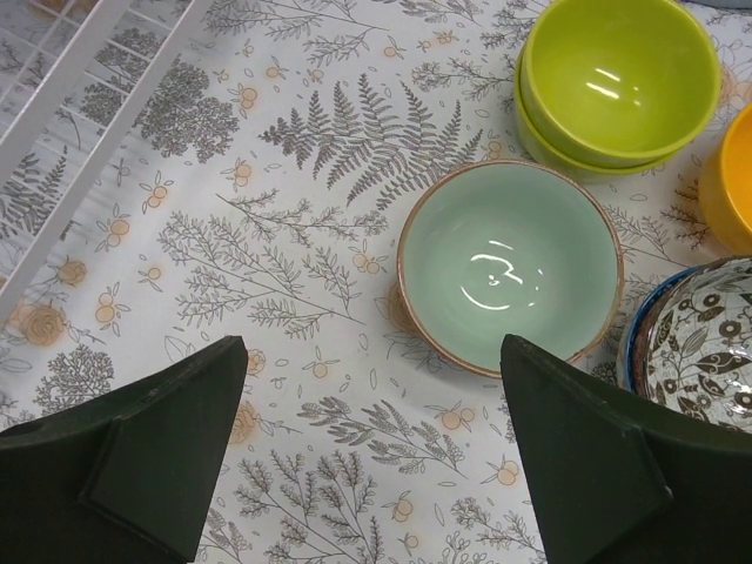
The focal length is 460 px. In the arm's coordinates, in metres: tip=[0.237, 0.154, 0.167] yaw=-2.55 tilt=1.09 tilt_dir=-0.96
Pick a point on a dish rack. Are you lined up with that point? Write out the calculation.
Dish rack: at (61, 135)
Where the gripper would land if lowered vertically: (383, 367)
Gap right in the image ≈ -0.235 m
Gap up in the image ≈ 0.165 m
Image right, in the arm's axes = (cos(yaw), sin(yaw)) = (cos(-2.55), sin(-2.55)) = (-0.830, -0.558)
Image up, in the arm's axes = (-sin(yaw), cos(yaw)) = (0.558, -0.830)
Move = gap right × image right + gap up × image up = -0.235 × (-0.830, -0.558) + 0.165 × (0.558, -0.830) = (0.287, -0.006) m
Goal = tip + move = (0.237, 0.154) + (0.287, -0.006) = (0.524, 0.148) m
Distance to move = √(0.287² + (-0.006)²) = 0.287 m
Lined up (within 0.02 m)? 0.287 ≥ 0.02, so no
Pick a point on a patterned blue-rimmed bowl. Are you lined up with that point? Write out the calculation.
Patterned blue-rimmed bowl: at (625, 375)
Where the gripper would land if lowered vertically: (383, 367)
Gap right in the image ≈ 0.129 m
Gap up in the image ≈ -0.006 m
Image right, in the arm's axes = (cos(yaw), sin(yaw)) = (cos(-2.55), sin(-2.55)) = (-0.830, -0.558)
Image up, in the arm's axes = (-sin(yaw), cos(yaw)) = (0.558, -0.830)
Move = gap right × image right + gap up × image up = 0.129 × (-0.830, -0.558) + (-0.006) × (0.558, -0.830) = (-0.110, -0.067) m
Goal = tip + move = (0.237, 0.154) + (-0.110, -0.067) = (0.127, 0.087) m
Distance to move = √((-0.110)² + (-0.067)²) = 0.129 m
Lined up (within 0.02 m)? 0.129 ≥ 0.02, so no
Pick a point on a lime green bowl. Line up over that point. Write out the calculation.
Lime green bowl: at (623, 73)
Where the gripper would land if lowered vertically: (383, 367)
Gap right in the image ≈ 0.154 m
Gap up in the image ≈ 0.183 m
Image right, in the arm's axes = (cos(yaw), sin(yaw)) = (cos(-2.55), sin(-2.55)) = (-0.830, -0.558)
Image up, in the arm's axes = (-sin(yaw), cos(yaw)) = (0.558, -0.830)
Move = gap right × image right + gap up × image up = 0.154 × (-0.830, -0.558) + 0.183 × (0.558, -0.830) = (-0.026, -0.238) m
Goal = tip + move = (0.237, 0.154) + (-0.026, -0.238) = (0.211, -0.084) m
Distance to move = √((-0.026)² + (-0.238)²) = 0.239 m
Lined up to begin with (within 0.02 m)? 0.239 ≥ 0.02, so no
